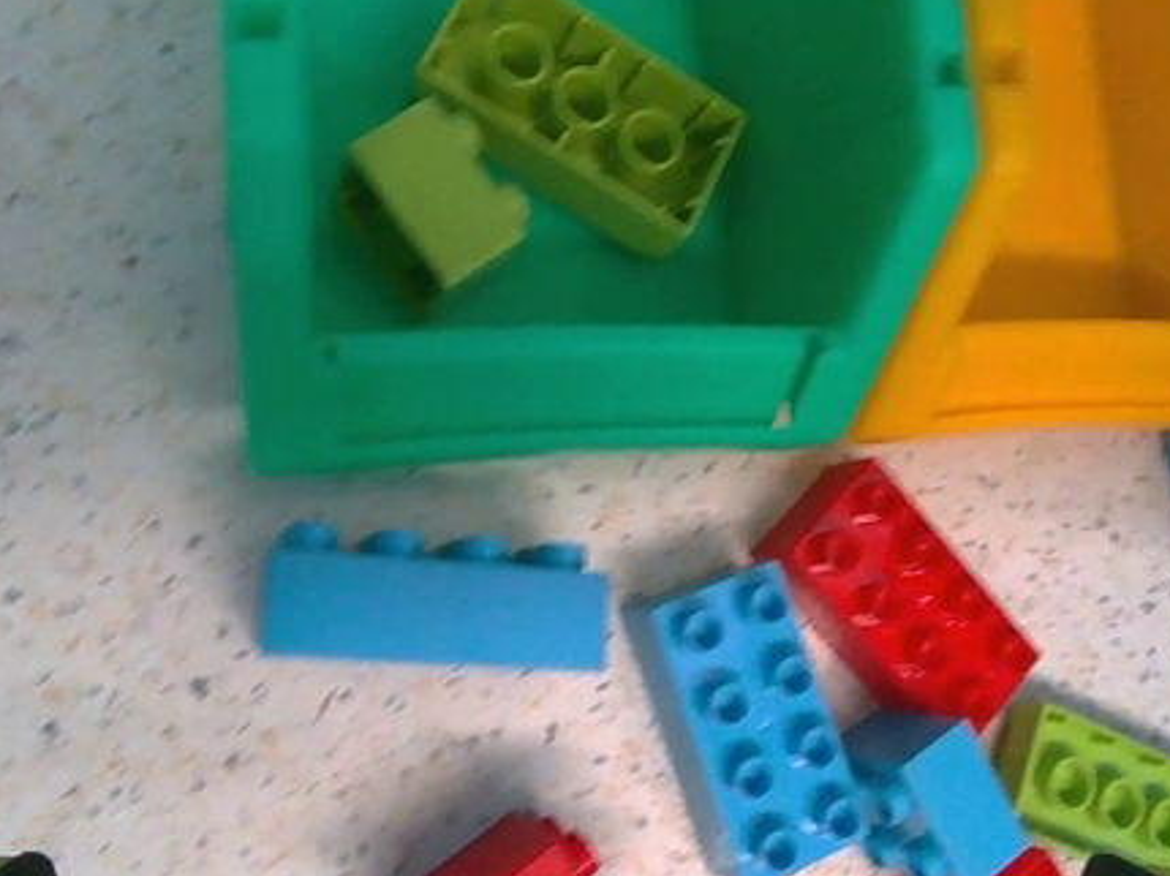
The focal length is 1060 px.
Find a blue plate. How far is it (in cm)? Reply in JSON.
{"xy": [749, 722], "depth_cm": 21.9}
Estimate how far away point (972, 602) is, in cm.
24.0
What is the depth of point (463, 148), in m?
0.198
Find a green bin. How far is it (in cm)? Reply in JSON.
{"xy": [556, 387], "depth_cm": 19.4}
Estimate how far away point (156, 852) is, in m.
0.203
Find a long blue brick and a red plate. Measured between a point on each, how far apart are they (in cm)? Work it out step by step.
Long blue brick: at (433, 605), depth ≈ 19.1 cm
Red plate: at (899, 586), depth ≈ 23.5 cm
Offset in the image plane ≈ 9.8 cm
Depth offset = 23.5 - 19.1 = 4.4 cm
Distance = √(offset in the image plane² + depth offset²) = √(9.8² + 4.4²) = 10.7 cm
